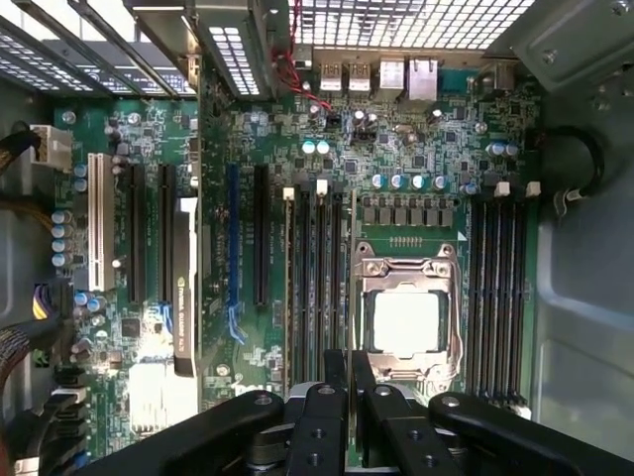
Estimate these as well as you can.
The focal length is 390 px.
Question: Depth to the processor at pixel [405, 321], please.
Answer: about 256mm

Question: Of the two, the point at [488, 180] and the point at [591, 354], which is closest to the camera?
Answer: the point at [591, 354]

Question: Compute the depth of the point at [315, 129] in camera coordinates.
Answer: about 256mm

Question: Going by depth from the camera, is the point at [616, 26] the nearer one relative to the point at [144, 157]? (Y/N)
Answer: Y

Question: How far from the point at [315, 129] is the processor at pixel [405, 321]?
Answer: about 139mm

